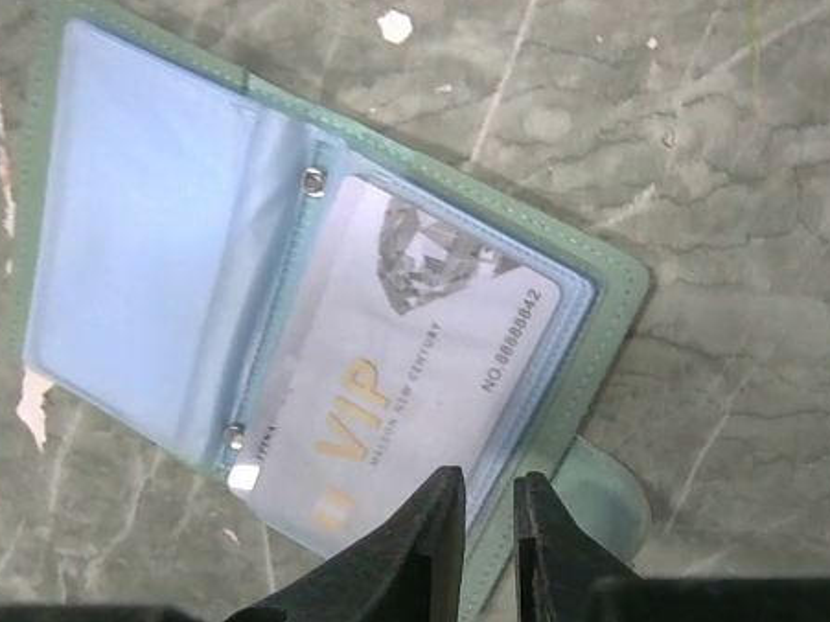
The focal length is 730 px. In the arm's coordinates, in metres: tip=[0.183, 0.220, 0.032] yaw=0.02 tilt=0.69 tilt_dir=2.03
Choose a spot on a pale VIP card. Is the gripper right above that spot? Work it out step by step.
Pale VIP card: pixel (415, 328)
Going straight down, the gripper lands at: (528, 451)
Gap right in the picture ≈ -0.026 m
Gap up in the picture ≈ 0.028 m
Picture right, in the arm's axes = (cos(yaw), sin(yaw)) = (cos(0.02), sin(0.02)) = (1.000, 0.020)
Picture up, in the arm's axes = (-sin(yaw), cos(yaw)) = (-0.020, 1.000)
Move = gap right × picture right + gap up × picture up = -0.026 × (1.000, 0.020) + 0.028 × (-0.020, 1.000) = (-0.027, 0.027) m
New position = tip + move = (0.183, 0.220) + (-0.027, 0.027) = (0.156, 0.247) m
Distance to move = √((-0.027)² + 0.027²) = 0.038 m
Lined up (within 0.02 m)? 0.038 ≥ 0.02, so no
